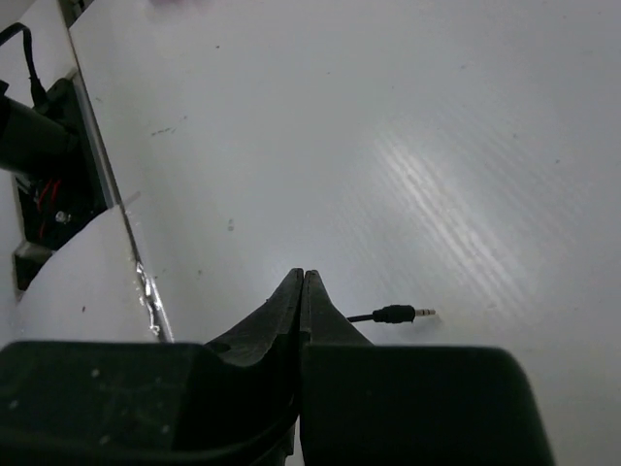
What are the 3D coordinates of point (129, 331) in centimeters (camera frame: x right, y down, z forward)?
(-14.0, 7.5, 27.9)

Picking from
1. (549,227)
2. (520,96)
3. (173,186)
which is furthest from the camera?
(173,186)

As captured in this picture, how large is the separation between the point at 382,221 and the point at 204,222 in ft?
0.444

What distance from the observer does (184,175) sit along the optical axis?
0.992 feet

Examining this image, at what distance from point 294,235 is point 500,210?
0.119 m

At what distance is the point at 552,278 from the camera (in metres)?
0.174

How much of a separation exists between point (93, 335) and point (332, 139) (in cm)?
23.5

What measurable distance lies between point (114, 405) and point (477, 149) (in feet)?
0.690

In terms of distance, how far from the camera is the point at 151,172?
1.056 feet

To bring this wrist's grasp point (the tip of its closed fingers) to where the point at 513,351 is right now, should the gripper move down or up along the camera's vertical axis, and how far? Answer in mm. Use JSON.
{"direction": "down", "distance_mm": 37}

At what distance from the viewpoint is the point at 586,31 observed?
0.196 m

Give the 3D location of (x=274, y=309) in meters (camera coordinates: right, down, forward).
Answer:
(-0.012, 0.021, 0.101)

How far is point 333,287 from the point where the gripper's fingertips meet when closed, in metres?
0.075

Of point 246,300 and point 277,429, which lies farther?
point 246,300

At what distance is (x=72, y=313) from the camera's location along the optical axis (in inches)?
12.21

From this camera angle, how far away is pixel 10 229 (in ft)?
1.302

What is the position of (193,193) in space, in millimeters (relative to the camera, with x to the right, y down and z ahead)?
(-97, -28, 293)

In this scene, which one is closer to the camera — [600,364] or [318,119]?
[600,364]

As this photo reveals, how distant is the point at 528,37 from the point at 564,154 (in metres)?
0.074

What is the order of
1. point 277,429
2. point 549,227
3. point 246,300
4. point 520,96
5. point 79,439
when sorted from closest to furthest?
1. point 79,439
2. point 277,429
3. point 549,227
4. point 520,96
5. point 246,300

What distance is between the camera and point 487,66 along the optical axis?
21.5 cm

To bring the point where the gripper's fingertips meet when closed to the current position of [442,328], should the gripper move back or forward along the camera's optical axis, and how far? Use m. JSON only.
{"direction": "forward", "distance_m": 0.040}

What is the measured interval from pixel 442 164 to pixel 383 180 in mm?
34

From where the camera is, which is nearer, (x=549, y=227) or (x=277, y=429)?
(x=277, y=429)

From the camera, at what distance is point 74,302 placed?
0.312 meters

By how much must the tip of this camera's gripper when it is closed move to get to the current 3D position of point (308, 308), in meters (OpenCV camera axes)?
(0.003, 0.002, -0.047)

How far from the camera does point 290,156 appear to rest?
0.854 ft
